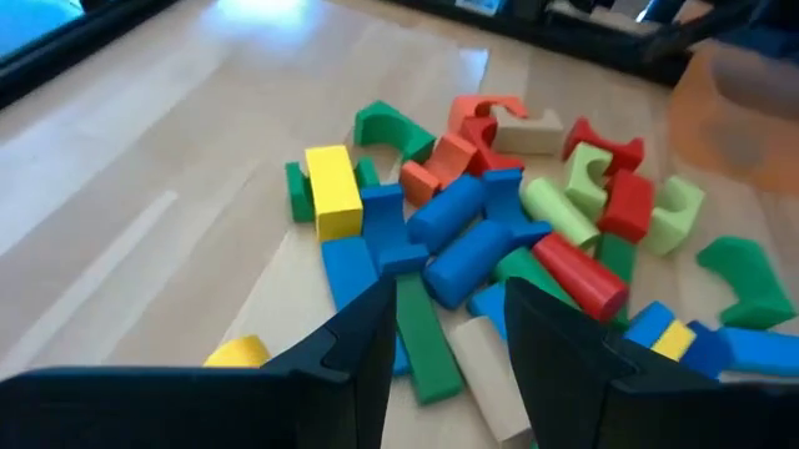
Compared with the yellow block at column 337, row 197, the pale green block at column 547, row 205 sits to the right in the photo.
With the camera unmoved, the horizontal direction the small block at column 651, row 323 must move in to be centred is left.
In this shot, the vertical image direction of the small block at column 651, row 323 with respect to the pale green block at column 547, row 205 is down.
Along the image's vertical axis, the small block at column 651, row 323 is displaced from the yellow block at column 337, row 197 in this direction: down.
